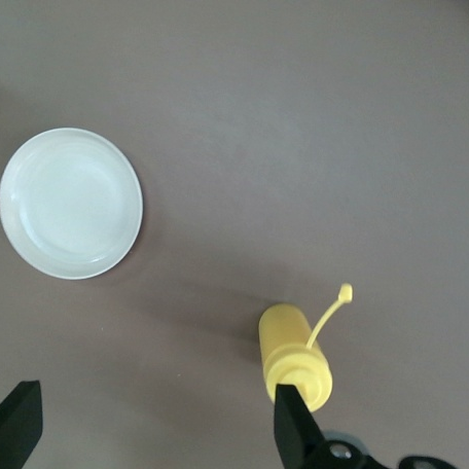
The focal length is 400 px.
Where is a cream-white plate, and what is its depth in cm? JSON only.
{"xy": [69, 197], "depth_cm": 54.1}
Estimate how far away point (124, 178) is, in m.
0.520
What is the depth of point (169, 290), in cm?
54.7
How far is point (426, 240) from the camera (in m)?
0.491
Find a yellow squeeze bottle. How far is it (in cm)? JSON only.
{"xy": [291, 354], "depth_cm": 37.7}
